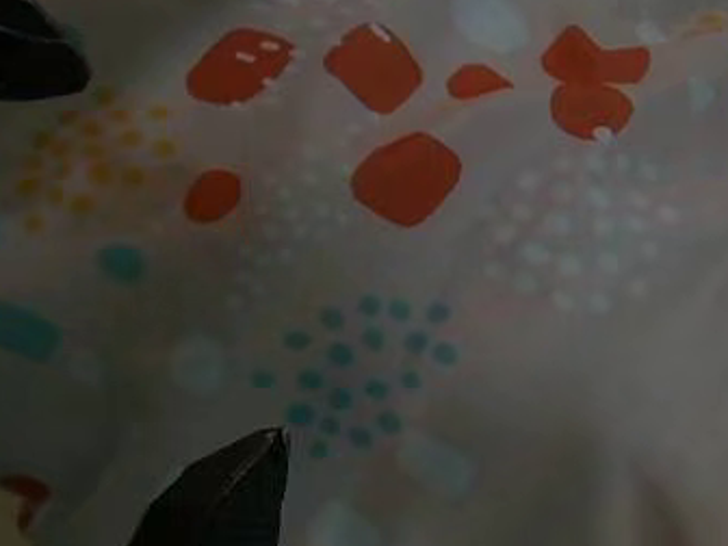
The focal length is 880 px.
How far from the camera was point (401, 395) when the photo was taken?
26.7cm

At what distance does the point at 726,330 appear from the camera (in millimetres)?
258

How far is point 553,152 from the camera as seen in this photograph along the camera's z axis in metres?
0.274

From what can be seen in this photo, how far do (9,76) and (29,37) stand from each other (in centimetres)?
1.1

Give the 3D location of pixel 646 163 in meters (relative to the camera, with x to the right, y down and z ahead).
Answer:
(0.090, -0.035, 0.275)

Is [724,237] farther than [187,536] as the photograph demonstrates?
Yes

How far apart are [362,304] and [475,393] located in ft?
0.149

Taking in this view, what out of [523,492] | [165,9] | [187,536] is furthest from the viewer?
[165,9]

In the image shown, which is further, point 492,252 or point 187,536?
point 492,252

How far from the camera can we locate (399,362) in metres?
0.270

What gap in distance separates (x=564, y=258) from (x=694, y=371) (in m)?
0.052

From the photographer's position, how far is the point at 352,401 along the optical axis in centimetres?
27.4

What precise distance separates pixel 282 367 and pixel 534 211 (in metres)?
0.091

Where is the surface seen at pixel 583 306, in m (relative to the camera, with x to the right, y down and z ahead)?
(0.066, 0.010, 0.260)

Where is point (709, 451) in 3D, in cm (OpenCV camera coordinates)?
(10.2, 5.3, 24.7)

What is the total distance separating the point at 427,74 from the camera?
0.287 meters

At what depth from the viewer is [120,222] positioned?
0.292m

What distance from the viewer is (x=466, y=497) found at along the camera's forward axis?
25.5 cm

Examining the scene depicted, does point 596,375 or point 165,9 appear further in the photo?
point 165,9

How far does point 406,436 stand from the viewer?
0.867 feet

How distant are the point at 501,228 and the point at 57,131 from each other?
0.515 feet

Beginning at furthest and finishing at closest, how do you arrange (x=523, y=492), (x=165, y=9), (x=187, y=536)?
(x=165, y=9) → (x=523, y=492) → (x=187, y=536)

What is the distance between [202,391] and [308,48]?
115 millimetres
